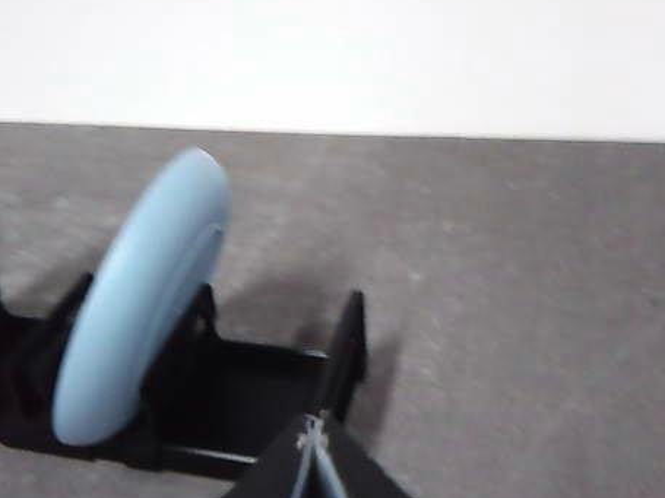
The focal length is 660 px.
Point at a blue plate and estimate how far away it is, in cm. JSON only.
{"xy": [164, 251], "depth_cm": 33.6}
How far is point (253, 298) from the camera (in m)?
0.569
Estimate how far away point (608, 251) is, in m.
0.574
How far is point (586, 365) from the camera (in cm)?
47.3
